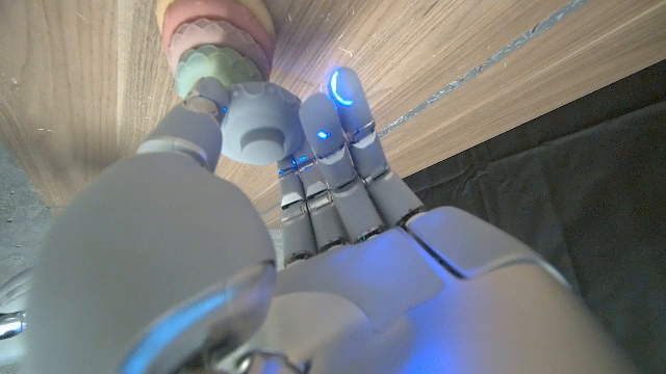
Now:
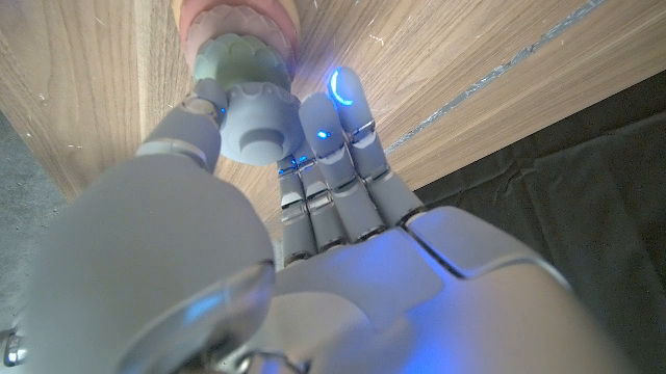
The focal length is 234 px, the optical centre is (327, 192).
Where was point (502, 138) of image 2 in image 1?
[461, 142]
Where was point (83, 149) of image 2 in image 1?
[55, 133]
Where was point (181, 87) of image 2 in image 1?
[161, 81]
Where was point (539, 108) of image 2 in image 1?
[491, 118]
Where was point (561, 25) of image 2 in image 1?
[502, 51]
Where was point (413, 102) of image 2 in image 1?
[381, 107]
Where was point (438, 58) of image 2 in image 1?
[401, 71]
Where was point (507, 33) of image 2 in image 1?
[458, 55]
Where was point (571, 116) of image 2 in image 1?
[519, 127]
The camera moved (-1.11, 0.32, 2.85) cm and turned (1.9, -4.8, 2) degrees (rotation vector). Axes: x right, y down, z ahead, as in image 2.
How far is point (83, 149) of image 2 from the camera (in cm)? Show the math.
In image 1: (55, 133)
Lens distortion: small
With the camera's turn undone = (55, 133) rotated by (-1.9, 4.8, -2) degrees = (97, 154)
Disparity in x = 97 − 83 = 14 px
Pixels from centre = 97 − 327 = -230 px
Depth = (focal length × move right − pixels from centre × move ahead) / disparity = (234 × (-1.11) − (-230) × 2.85) / 14 = (-259.74 − (-655.5)) / 14 = 395.76 / 14 = 28.3 cm
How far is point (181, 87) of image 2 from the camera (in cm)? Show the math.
In image 1: (161, 81)
Lens distortion: small, but non-square pixels can throw off triangulation
Depth ≈ 23.4 cm
